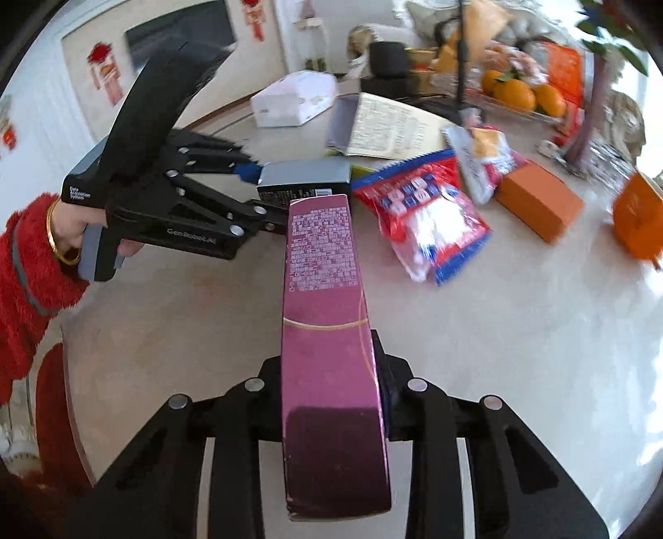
point (291, 106)/point (497, 315) closer to camera: Point (497, 315).
sensor-to-point (478, 273) distance: 15.1cm.
point (244, 390) camera distance: 7.8cm.
closer: point (310, 424) or point (264, 261): Point (310, 424).
point (174, 151) depth estimate: 12.7cm.
point-to-point distance point (174, 151)–point (310, 424): 16.9cm.
spatial distance point (291, 106) to point (244, 390): 38.3cm.
